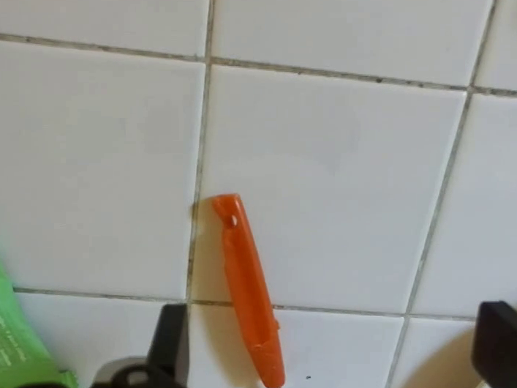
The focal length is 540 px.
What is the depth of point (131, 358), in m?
0.28
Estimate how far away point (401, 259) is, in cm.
26.2
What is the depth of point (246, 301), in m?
0.25
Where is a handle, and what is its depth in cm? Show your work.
Location: (251, 296)
Edges: (231, 297), (267, 287)
Size in pixels = sqrt((267 - 231)**2 + (297 - 287)**2) = 37 px
True size ~ 1.8 cm
Depth = focal length * true size / size in pixels = 540 * 1.8 / 37 = 26.3 cm
